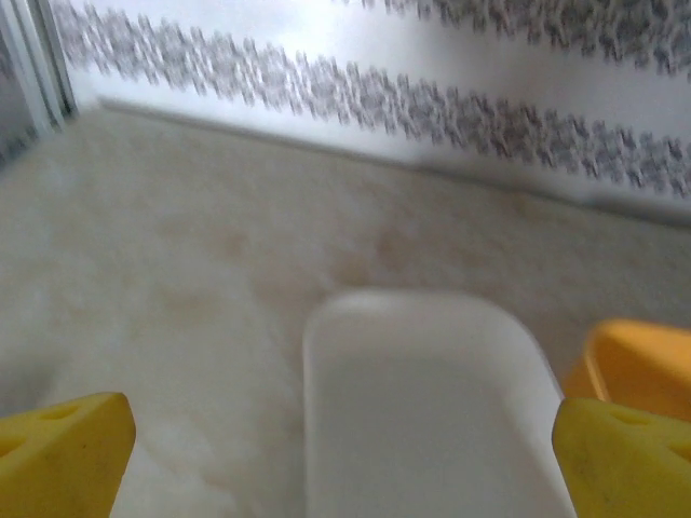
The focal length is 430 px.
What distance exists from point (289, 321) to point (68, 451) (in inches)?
10.79

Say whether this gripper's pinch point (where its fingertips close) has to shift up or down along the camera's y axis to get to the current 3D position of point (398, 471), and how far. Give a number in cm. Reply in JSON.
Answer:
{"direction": "down", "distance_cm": 10.3}

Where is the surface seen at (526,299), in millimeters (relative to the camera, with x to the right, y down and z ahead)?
(184, 36, 414)

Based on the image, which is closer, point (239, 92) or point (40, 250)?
point (40, 250)

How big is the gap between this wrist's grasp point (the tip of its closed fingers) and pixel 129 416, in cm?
4.9

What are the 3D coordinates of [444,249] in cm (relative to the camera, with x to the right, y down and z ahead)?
(11.1, -1.3, 44.5)

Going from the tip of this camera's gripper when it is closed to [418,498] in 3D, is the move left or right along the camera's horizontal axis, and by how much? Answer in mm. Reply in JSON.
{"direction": "right", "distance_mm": 50}

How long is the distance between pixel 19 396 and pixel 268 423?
6.29 inches

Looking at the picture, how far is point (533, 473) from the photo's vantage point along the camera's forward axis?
27.7 centimetres

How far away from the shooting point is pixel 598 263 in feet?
1.556

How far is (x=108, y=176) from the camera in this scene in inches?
17.05

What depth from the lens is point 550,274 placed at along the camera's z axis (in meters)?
0.447

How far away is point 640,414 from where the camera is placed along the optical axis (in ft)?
0.266

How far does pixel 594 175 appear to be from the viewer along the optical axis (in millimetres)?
538

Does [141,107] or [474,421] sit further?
[141,107]

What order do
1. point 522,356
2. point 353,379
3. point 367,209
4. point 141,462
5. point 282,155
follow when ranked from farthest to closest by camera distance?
point 282,155, point 367,209, point 353,379, point 522,356, point 141,462

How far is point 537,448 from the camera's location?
276mm

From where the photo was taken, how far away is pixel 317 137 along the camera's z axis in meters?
0.544

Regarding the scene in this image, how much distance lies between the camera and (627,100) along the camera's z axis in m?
0.474

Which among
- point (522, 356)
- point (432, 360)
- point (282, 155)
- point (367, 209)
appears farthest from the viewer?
point (282, 155)

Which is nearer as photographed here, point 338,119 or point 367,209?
point 367,209

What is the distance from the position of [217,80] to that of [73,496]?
0.512 meters

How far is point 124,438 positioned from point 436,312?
252 mm

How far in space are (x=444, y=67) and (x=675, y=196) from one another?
0.354m

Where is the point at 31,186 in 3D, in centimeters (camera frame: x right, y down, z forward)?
(-29.5, -7.3, 40.4)

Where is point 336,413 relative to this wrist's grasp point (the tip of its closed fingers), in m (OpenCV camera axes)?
(-0.002, 0.072, 0.203)

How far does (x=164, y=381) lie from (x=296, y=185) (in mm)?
260
